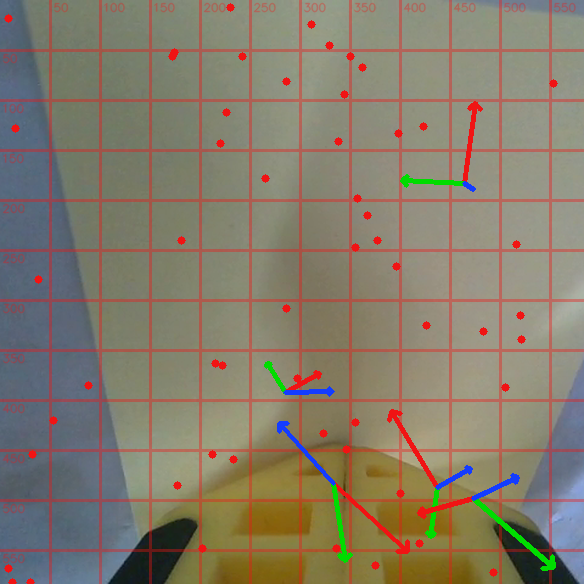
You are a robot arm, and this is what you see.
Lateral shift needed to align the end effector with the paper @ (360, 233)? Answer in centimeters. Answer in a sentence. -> The side offset from the fingertips to the paper @ (360, 233) works out to 0.2 cm right.
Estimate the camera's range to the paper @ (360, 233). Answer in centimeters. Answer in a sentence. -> The depth of the paper @ (360, 233) is 7.1 cm.
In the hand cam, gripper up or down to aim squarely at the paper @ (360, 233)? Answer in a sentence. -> Aiming the end effector at the paper @ (360, 233) requires, in the camera image, a move up.
